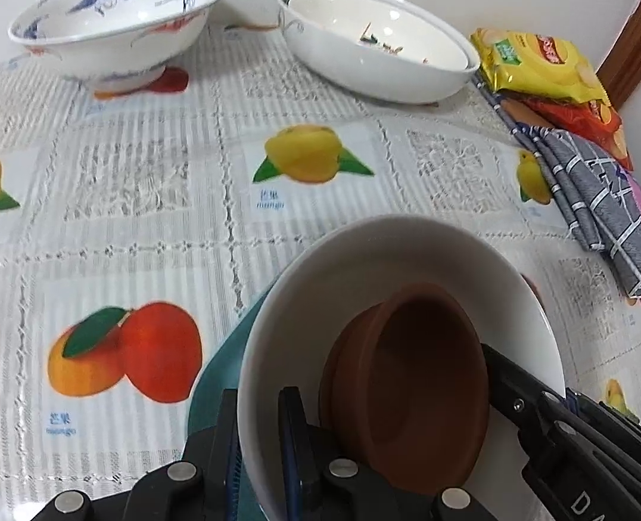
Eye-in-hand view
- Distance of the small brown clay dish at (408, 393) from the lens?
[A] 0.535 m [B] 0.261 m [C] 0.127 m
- C
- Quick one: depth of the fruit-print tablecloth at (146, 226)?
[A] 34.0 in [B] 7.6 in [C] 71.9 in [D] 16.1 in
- B
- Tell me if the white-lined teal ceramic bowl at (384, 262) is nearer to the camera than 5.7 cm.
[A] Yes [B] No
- B
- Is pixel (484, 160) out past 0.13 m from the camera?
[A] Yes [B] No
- A
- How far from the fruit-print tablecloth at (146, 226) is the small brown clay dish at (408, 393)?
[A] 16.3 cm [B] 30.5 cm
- A
